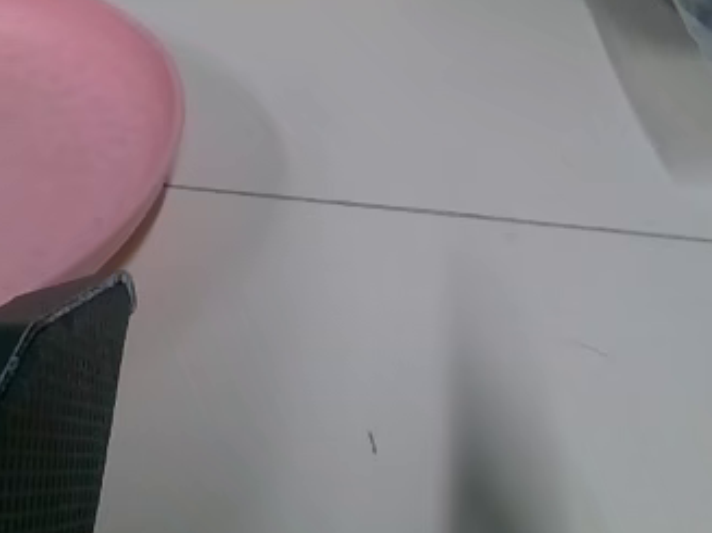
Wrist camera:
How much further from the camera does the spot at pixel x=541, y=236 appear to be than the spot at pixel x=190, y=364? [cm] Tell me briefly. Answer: 5.7 cm.
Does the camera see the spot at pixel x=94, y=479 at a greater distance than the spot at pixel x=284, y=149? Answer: no
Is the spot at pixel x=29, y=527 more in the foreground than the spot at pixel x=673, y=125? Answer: yes
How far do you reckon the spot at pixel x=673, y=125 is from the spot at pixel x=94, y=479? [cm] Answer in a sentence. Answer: That's roughly 26.3 cm.
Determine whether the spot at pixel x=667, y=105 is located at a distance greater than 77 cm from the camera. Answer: no
